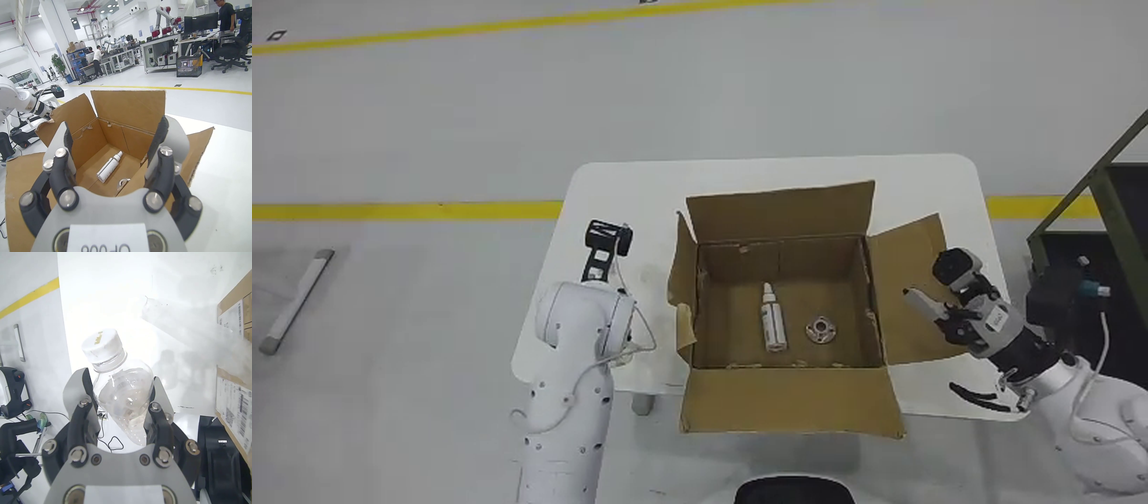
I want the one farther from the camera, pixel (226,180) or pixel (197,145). pixel (226,180)
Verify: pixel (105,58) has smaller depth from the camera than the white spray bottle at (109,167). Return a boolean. false
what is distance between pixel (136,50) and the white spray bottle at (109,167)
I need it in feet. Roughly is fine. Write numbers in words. twenty feet
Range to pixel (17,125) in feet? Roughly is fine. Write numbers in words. six feet
